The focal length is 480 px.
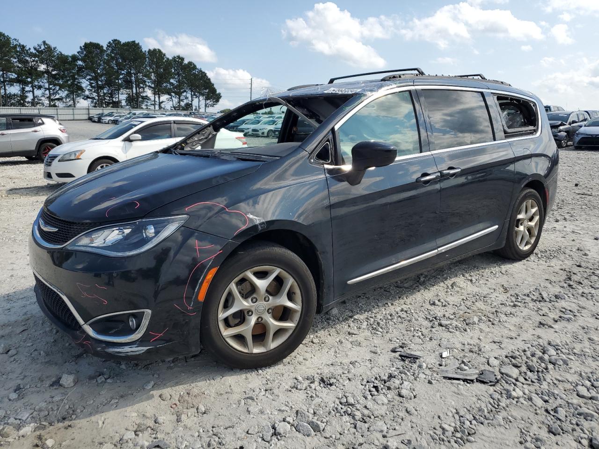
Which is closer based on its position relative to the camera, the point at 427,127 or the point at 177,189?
the point at 177,189

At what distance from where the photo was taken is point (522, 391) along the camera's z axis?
276 cm

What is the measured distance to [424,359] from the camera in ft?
10.3

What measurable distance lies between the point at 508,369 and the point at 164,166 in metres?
2.64

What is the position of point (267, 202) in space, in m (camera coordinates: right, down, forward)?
(-0.19, -0.13, 2.88)

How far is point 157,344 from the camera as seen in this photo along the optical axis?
2.67 metres

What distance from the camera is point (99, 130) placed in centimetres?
4219

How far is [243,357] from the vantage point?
2.92m

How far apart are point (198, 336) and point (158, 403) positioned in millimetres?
433

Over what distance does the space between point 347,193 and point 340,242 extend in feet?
1.07

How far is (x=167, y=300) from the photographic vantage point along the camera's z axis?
260 centimetres

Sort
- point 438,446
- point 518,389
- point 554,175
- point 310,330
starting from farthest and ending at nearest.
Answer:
point 554,175
point 310,330
point 518,389
point 438,446

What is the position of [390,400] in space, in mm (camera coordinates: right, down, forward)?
(508, 985, 2709)

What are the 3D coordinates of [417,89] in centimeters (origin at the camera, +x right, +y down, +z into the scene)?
(94, -108, 387)

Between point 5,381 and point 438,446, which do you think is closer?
point 438,446

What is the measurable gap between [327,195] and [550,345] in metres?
1.84

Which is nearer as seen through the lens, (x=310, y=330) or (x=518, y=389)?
(x=518, y=389)

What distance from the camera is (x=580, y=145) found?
776 inches

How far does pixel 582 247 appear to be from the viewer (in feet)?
18.2

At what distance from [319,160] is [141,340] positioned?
156cm

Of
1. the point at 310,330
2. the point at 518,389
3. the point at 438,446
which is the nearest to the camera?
the point at 438,446

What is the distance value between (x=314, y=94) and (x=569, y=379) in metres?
2.61

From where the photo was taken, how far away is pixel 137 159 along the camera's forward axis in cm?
395
